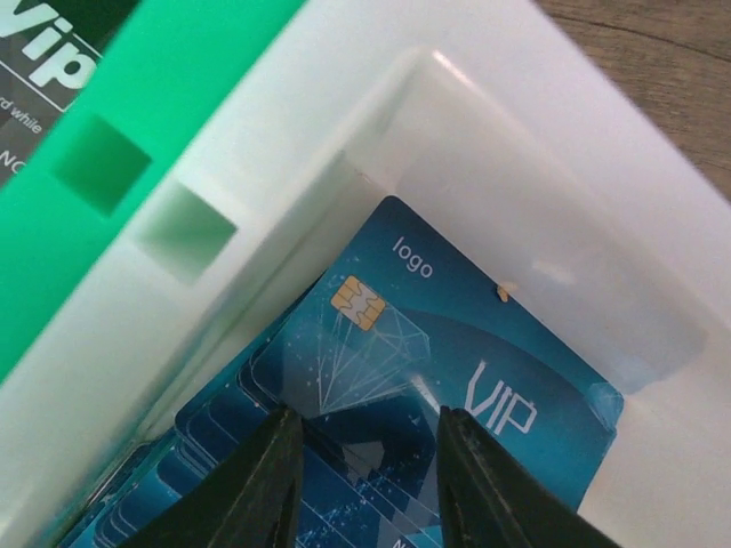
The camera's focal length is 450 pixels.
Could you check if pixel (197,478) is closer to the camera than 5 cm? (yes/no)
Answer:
no
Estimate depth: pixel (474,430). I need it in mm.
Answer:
Somewhere near 80 mm.
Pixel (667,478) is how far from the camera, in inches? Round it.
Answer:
It's about 5 in away.
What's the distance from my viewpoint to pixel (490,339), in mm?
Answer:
Roughly 107 mm.
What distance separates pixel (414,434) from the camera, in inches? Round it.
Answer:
4 in, roughly.
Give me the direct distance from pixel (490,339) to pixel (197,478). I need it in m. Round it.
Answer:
Best guess: 0.07 m.
